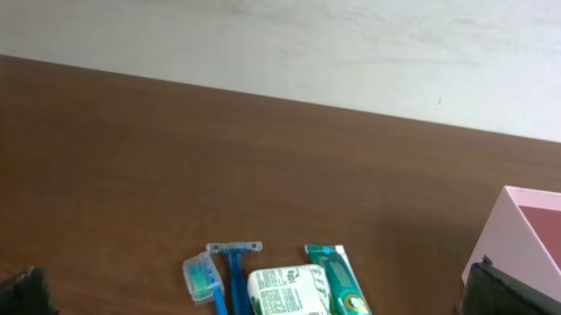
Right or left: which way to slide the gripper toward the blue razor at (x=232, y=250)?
left

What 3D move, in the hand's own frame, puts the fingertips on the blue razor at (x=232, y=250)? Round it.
2 cm left, 16 cm down and 20 cm forward

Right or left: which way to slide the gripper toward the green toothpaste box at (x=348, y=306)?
right

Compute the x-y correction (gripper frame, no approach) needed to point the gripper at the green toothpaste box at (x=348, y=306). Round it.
6 cm right and 16 cm down

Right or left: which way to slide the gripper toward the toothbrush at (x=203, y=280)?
left

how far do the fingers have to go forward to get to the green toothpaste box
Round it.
roughly 14 cm

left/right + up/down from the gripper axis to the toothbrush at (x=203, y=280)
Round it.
4 cm left and 16 cm down

